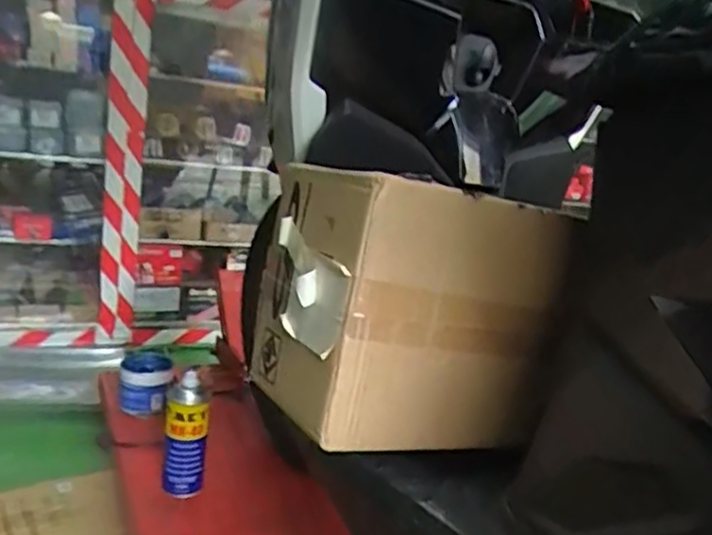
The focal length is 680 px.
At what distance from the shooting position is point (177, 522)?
41.40 inches

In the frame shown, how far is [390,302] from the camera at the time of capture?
0.520 m

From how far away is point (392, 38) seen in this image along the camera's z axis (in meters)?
0.790

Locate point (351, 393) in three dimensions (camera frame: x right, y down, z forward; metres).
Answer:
(-0.003, 0.096, 0.518)

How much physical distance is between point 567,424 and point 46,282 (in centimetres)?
216.0

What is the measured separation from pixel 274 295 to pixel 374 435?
0.173 m

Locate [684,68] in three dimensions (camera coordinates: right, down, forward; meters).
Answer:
(0.199, -0.120, 0.413)

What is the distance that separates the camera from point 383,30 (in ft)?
2.536

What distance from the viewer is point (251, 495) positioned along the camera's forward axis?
1.066 meters

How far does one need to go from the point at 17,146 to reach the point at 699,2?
185.7 centimetres

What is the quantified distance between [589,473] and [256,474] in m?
0.802

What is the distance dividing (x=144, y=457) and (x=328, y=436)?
2.369 ft

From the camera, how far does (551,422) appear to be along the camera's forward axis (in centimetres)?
48.3

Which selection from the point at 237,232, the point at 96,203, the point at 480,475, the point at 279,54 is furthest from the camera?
the point at 237,232

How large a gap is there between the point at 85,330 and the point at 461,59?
5.053 ft

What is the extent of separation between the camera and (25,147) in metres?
1.829

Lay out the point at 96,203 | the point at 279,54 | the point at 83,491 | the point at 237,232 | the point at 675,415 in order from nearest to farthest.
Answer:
the point at 675,415, the point at 279,54, the point at 83,491, the point at 96,203, the point at 237,232

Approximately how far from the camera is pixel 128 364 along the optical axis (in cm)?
128.3

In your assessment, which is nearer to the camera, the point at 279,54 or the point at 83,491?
the point at 279,54

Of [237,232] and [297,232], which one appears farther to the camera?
[237,232]

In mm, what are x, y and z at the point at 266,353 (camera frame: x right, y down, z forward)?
(-81, 78, 616)

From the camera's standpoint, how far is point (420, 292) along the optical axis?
53.3 centimetres

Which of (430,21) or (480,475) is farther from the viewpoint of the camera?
(430,21)
